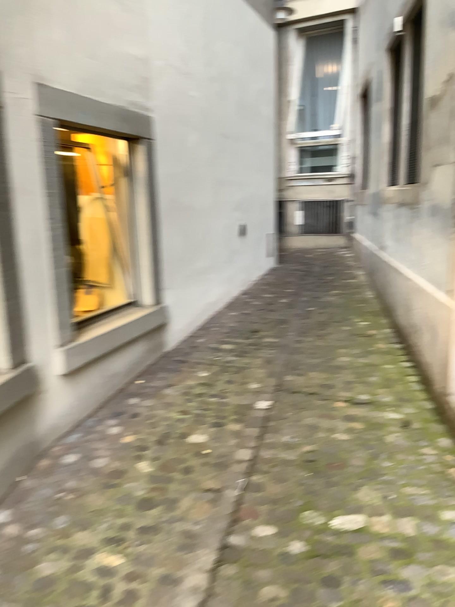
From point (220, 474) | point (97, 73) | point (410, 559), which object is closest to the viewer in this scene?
point (410, 559)

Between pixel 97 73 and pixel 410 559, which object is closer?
pixel 410 559

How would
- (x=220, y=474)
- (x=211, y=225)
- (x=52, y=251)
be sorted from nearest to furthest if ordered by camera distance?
(x=220, y=474) → (x=52, y=251) → (x=211, y=225)

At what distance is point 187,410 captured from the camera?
2955 mm

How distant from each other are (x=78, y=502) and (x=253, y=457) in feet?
2.75

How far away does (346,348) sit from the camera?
384 cm

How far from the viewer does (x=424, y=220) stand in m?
3.08

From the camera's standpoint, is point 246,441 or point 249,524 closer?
point 249,524

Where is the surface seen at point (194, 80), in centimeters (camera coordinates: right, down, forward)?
(-27, -183, 429)

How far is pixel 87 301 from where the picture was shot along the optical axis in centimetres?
360

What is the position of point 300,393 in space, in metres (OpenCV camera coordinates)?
(0.46, 0.60, 3.13)

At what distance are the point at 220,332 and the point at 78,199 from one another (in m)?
1.54

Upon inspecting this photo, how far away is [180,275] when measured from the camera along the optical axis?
4.24m

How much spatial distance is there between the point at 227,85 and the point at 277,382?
10.1ft

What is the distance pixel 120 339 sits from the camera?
332 cm

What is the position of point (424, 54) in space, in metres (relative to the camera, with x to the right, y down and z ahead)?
(1.13, -1.39, 2.90)

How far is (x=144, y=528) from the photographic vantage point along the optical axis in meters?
2.03

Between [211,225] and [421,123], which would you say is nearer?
[421,123]

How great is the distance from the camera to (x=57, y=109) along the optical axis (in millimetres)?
2613

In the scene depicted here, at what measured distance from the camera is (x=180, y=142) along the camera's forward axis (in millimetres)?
4133

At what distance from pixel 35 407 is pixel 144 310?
125cm

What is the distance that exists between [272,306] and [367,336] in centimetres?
112

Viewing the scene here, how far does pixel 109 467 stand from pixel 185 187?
255 centimetres
